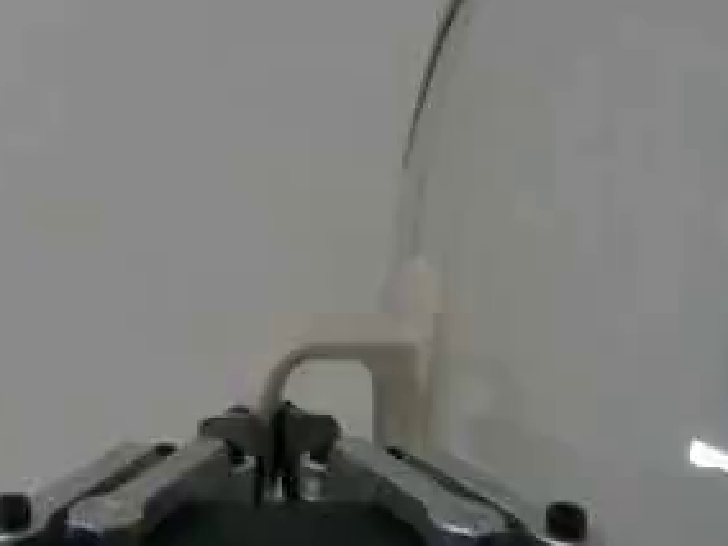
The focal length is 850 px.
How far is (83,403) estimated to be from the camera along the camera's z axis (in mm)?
595

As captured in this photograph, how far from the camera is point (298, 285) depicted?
0.578 meters

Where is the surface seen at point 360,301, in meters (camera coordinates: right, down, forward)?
(-0.005, 0.019, 0.581)

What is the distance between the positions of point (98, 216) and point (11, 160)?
7.1 cm

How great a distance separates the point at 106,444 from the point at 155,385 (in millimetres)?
60

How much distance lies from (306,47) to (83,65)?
0.487 feet

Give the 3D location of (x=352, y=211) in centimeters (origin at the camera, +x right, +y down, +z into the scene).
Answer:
(-1.0, -4.1, 56.6)

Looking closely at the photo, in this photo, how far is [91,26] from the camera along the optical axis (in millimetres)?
526

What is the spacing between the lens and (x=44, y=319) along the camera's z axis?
57.8cm

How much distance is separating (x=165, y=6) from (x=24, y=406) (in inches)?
11.98

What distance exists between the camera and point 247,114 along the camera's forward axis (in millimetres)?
549

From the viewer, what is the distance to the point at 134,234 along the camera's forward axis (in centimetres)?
56.6

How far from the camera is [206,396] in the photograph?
0.595 meters

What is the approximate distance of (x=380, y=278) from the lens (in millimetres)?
575

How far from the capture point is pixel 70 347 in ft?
1.917

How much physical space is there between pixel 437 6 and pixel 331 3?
0.066 metres

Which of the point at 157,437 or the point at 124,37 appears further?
the point at 157,437

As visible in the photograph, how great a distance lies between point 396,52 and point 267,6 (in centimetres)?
8.7

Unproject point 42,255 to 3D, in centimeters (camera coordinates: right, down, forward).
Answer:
(-22.5, -1.2, 56.5)
